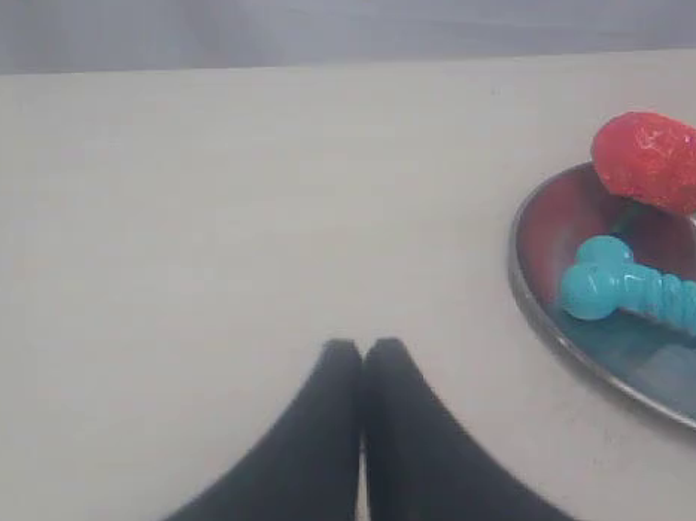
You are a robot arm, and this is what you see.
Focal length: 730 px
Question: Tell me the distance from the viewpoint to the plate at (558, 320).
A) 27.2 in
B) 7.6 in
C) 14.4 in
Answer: C) 14.4 in

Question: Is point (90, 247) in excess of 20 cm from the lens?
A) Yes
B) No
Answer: A) Yes

